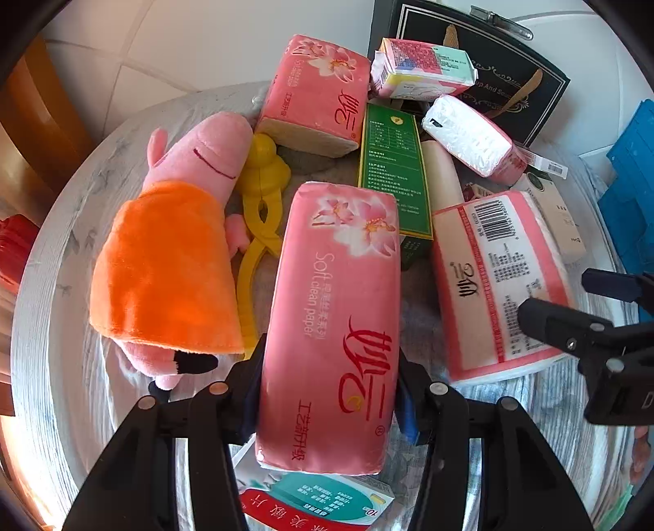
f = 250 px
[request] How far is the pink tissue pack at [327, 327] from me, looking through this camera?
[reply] 8.1 centimetres
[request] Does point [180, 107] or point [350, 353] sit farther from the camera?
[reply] point [180, 107]
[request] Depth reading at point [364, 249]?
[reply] 9.2 centimetres
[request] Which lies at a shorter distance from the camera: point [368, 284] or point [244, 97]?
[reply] point [368, 284]
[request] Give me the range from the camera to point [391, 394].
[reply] 7.6 centimetres
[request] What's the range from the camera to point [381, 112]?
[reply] 19.2 centimetres
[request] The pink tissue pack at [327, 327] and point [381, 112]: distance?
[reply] 20.7 centimetres
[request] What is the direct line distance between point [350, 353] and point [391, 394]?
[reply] 2.1 centimetres
